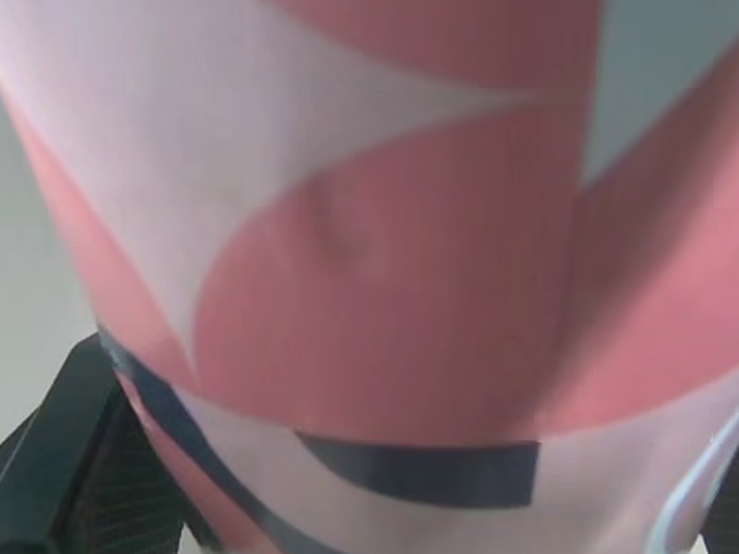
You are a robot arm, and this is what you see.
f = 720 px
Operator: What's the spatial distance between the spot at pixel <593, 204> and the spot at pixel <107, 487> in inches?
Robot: 1.8
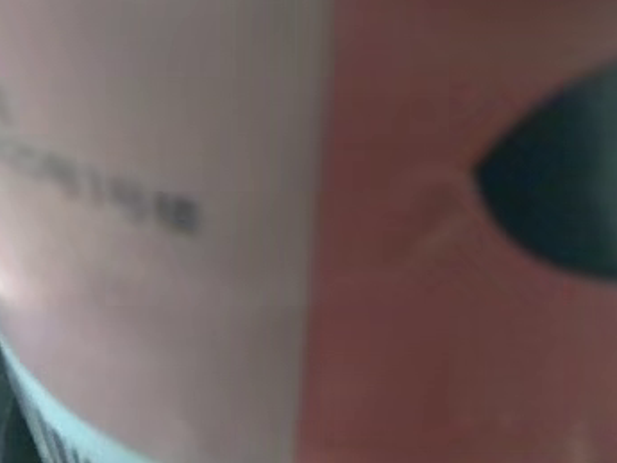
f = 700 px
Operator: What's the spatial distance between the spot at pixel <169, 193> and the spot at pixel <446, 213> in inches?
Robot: 0.9
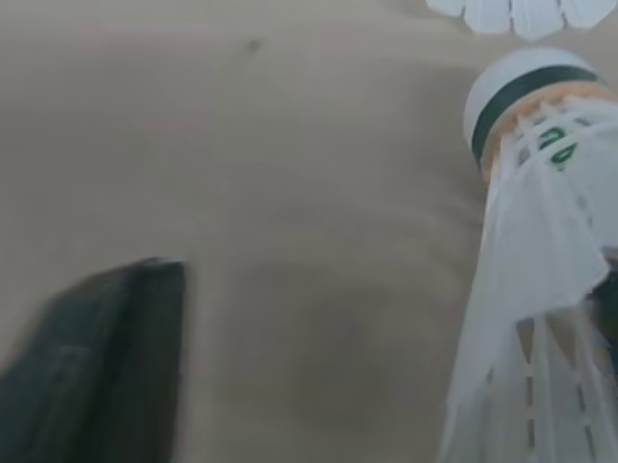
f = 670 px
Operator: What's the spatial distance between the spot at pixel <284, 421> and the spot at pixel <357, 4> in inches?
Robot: 4.2
